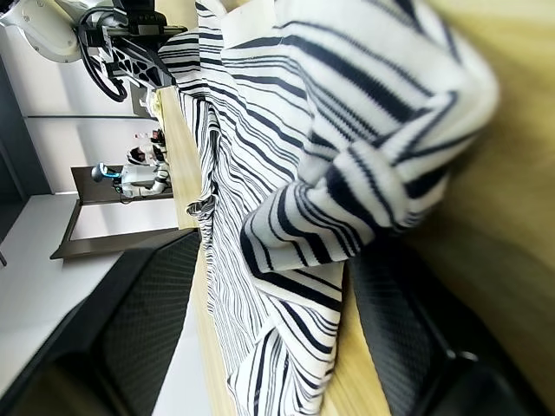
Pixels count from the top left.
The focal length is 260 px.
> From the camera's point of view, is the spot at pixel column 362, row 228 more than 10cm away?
no
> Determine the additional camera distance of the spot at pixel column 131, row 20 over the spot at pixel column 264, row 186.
~9.1cm
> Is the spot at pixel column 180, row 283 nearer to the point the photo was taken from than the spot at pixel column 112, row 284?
no
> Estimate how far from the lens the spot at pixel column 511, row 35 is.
~5.0cm
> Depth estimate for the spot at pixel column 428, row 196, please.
~6.9cm
